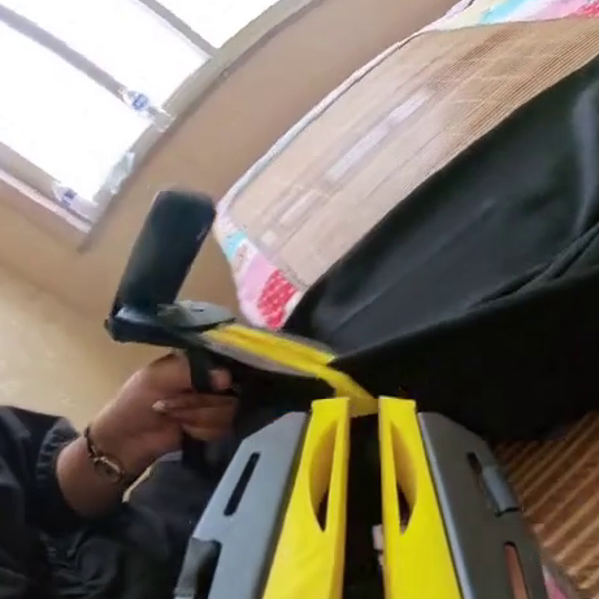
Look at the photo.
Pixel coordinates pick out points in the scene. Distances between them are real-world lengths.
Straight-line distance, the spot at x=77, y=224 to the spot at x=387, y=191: 65.4 in.
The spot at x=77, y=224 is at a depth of 66.4 in.
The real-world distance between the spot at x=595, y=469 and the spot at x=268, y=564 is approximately 11.1 in.
